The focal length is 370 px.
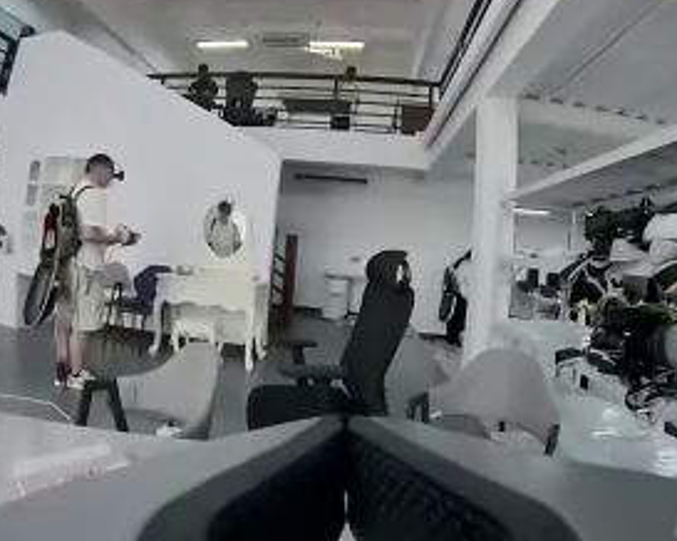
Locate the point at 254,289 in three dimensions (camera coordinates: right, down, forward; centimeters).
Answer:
(-78.6, 17.9, 345.1)

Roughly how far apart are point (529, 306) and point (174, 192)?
24.689 ft

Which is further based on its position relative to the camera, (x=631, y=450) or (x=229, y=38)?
(x=229, y=38)

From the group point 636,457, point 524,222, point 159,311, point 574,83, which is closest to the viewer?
point 636,457

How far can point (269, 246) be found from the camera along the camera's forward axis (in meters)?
3.741

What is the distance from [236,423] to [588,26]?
3495 millimetres

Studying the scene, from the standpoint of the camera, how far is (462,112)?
3.283m

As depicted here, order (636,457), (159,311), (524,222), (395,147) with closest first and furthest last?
(636,457), (159,311), (395,147), (524,222)

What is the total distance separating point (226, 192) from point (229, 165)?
29.8 cm

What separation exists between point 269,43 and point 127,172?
557.1 cm

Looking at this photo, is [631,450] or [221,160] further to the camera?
[221,160]

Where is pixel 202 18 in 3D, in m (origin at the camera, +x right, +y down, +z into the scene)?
(-3.116, -5.629, 7.073)

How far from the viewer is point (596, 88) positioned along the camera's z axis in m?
2.611

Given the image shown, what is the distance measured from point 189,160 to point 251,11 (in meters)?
5.394

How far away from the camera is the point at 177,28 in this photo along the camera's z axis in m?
7.395

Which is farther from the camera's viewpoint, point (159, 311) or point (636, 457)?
point (159, 311)

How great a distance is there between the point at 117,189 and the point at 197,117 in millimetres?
1190

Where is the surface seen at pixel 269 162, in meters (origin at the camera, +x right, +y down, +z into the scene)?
(-0.732, -1.127, 3.772)

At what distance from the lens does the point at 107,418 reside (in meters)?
2.182

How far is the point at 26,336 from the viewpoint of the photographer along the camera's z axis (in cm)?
315.1

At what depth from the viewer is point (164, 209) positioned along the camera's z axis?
373.6 centimetres

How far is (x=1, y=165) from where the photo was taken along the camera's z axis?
3.654 metres

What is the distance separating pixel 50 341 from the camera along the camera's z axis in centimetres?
319.3
